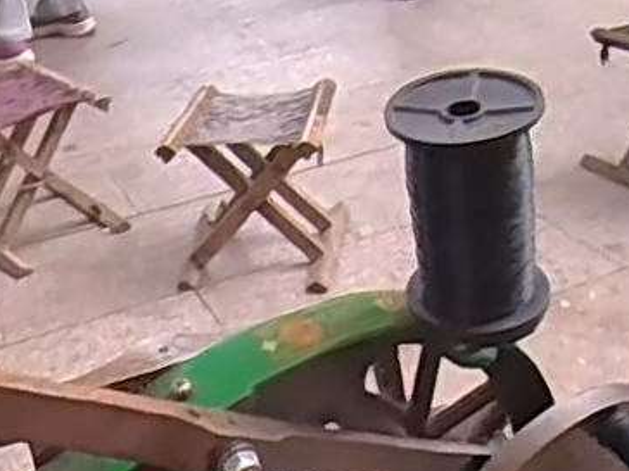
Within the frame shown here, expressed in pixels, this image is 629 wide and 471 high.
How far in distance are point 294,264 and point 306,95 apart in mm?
273

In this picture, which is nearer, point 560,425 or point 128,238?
point 560,425

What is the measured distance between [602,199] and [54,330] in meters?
0.896

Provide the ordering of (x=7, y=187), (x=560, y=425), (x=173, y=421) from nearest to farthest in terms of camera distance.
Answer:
(x=173, y=421)
(x=560, y=425)
(x=7, y=187)

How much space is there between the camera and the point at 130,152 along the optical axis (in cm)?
198.3

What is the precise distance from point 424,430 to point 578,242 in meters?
1.101

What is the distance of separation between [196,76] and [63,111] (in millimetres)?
646

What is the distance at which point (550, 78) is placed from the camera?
6.898 ft

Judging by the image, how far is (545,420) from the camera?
1.590 feet

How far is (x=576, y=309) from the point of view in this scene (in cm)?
137.8

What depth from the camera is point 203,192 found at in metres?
1.782

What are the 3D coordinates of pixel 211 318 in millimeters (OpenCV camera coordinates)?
(-155, 124, 1481)

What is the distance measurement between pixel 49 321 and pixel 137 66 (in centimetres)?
98.8

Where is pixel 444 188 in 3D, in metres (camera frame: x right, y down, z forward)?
(0.050, -0.018, 0.384)

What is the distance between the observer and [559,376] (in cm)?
126.7

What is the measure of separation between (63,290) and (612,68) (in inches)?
46.23

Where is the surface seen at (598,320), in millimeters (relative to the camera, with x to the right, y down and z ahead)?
(383, 113, 1364)

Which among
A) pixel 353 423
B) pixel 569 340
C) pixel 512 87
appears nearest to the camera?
pixel 512 87

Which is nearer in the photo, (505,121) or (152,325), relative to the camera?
(505,121)

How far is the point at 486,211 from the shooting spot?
0.386 m

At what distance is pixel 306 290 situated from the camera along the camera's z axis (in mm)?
1540

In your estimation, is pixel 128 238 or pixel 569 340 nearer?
pixel 569 340

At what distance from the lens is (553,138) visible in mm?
1784
